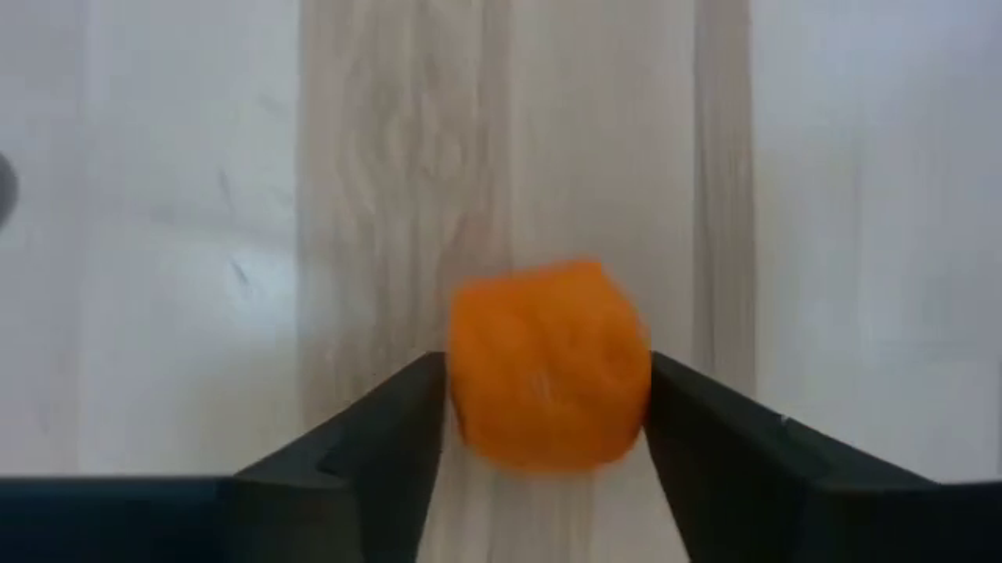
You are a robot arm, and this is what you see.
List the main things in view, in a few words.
orange object, two dark gripper fingers, pale wood-look surface

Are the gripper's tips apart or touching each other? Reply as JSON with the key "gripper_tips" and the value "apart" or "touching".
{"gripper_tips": "apart"}

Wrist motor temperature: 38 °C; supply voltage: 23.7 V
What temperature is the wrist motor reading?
The wrist motor is reading 38 °C.

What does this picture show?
A blurry view of a rounded, lumpy orange object between two dark gripper fingers, with a pale wood-look surface behind it.

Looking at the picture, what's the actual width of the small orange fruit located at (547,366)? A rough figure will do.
4 cm

